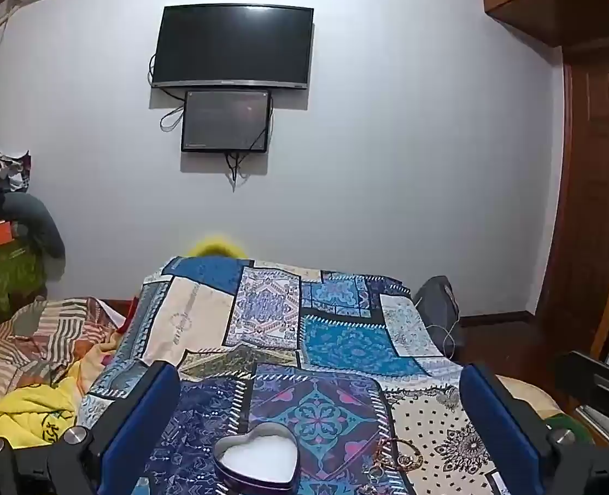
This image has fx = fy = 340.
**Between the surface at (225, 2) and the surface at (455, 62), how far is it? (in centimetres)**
125.7 centimetres

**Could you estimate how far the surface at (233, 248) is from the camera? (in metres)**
1.619 metres

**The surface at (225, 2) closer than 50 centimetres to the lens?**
nope

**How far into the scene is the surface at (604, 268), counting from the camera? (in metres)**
1.348 metres

